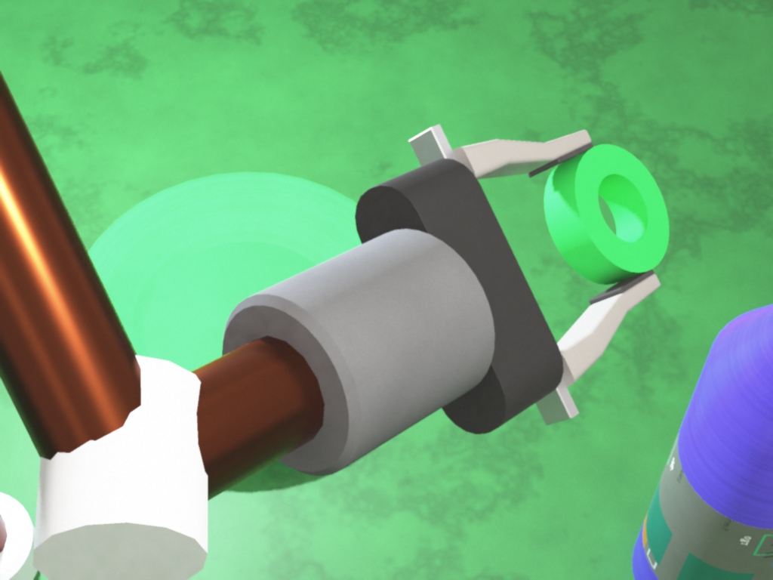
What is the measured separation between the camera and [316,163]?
41.25 inches

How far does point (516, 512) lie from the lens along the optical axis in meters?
0.883

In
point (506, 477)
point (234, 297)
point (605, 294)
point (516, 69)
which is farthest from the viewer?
point (516, 69)

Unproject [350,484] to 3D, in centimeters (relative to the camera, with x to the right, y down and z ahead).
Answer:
(-2.3, 12.7, 89.3)

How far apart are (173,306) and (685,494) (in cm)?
40.1

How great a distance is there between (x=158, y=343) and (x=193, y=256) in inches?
3.06

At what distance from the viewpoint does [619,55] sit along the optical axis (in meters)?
1.117

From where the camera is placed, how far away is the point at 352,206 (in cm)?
99.7

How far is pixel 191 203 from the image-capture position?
1.003 metres

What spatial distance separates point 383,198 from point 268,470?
1.355ft

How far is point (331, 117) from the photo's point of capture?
1075mm

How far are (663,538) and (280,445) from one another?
1.301 ft

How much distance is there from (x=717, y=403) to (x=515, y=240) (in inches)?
14.32

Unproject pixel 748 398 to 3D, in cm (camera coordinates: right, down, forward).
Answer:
(17.2, 5.1, 64.7)

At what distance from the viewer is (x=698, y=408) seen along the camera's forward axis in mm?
690

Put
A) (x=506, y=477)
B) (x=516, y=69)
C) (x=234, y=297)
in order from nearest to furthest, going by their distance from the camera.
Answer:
1. (x=506, y=477)
2. (x=234, y=297)
3. (x=516, y=69)

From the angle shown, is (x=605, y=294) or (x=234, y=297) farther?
(x=234, y=297)

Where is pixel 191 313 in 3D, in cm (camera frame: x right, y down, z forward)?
(-13.8, 1.7, 96.3)

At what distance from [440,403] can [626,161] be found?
177 millimetres

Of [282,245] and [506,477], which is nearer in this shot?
[506,477]

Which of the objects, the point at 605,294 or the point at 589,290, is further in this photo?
the point at 589,290

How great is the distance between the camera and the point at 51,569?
412mm

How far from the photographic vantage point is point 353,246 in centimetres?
98.6
